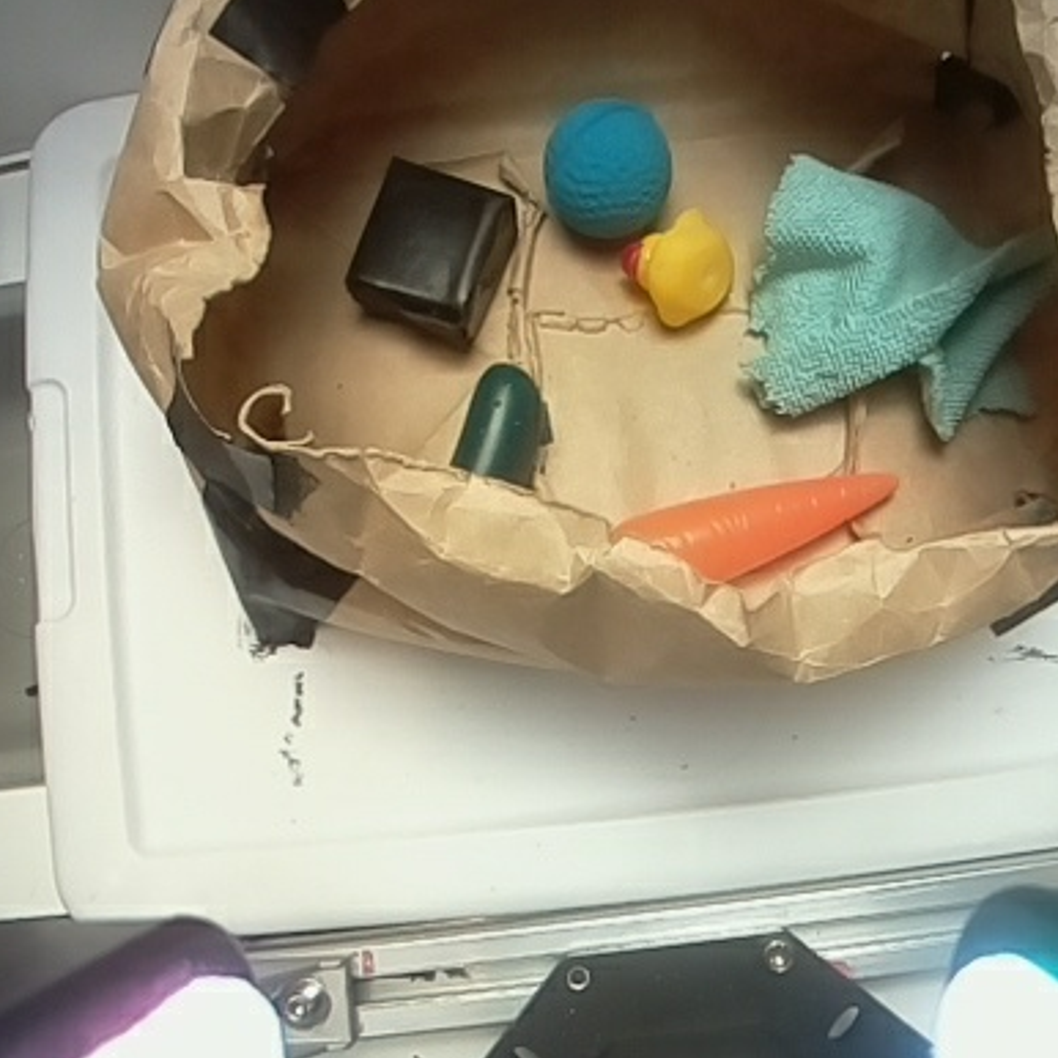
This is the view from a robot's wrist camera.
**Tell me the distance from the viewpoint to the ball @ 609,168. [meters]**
0.272 meters.

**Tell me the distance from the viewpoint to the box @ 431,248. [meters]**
0.281 meters.

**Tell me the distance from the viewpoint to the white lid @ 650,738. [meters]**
0.295 meters.

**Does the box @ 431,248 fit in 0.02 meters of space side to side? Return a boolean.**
False

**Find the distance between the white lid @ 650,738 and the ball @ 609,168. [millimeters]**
178 millimeters.

